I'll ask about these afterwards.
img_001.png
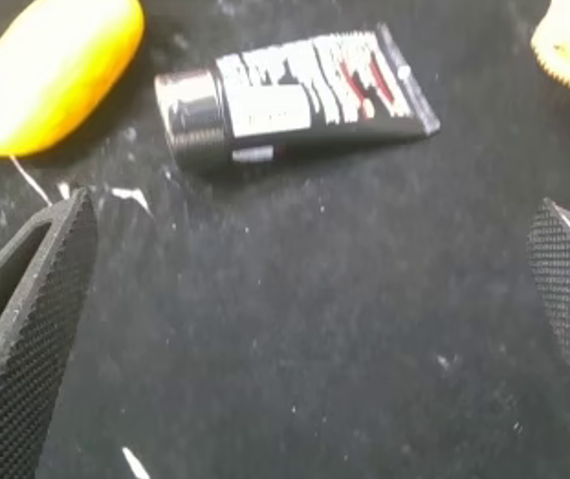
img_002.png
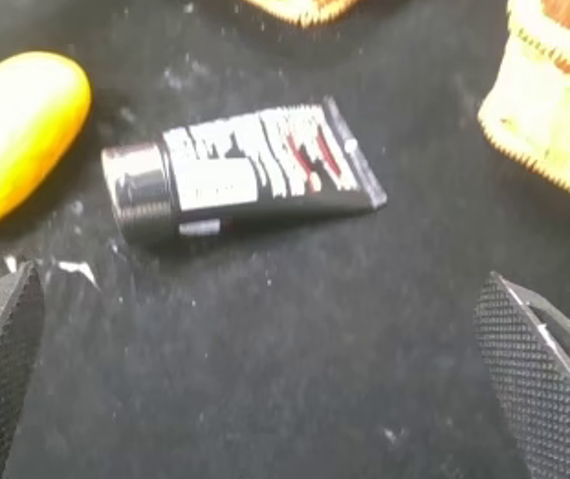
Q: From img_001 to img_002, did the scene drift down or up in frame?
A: down
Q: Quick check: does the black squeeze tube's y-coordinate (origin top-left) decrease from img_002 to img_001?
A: yes
